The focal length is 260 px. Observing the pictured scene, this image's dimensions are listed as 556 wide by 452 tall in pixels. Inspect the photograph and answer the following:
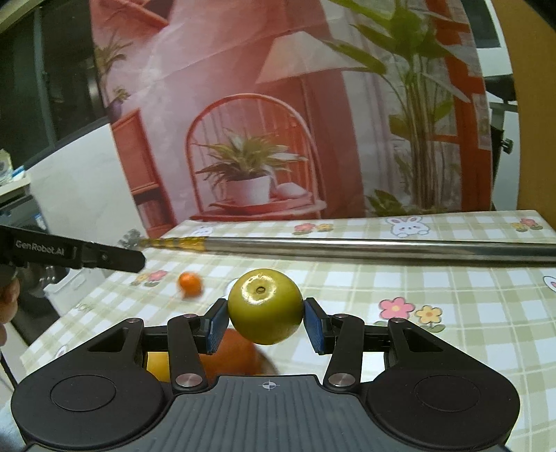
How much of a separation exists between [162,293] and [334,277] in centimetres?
28.1

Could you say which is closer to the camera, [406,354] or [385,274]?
[406,354]

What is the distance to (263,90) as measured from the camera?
61.6 centimetres

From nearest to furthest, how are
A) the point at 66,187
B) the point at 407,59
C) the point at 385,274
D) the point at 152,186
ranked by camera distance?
the point at 385,274, the point at 407,59, the point at 152,186, the point at 66,187

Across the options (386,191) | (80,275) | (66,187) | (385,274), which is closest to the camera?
(385,274)

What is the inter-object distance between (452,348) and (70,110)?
2.043 meters

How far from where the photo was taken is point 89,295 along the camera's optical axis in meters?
0.466

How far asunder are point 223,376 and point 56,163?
1.686 m

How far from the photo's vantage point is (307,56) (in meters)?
0.531

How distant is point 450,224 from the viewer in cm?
38.3

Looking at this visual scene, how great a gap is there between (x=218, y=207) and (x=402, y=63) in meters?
0.711

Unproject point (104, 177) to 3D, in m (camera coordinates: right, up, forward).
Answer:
(-0.925, 0.375, 1.238)

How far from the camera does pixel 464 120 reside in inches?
18.17

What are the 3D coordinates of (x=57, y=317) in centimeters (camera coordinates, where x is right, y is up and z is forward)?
(-106.0, -37.3, 96.1)

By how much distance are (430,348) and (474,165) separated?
0.698 m

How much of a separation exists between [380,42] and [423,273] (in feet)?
1.827

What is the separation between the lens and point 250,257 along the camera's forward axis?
458 millimetres

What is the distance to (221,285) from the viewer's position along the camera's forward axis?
39.7cm

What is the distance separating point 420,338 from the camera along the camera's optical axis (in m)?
0.074

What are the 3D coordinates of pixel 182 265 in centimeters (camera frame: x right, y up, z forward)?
(-16.4, -4.3, 48.9)

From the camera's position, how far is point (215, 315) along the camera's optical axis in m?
0.114

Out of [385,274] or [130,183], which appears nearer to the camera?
[385,274]

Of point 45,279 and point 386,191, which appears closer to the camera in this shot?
point 386,191
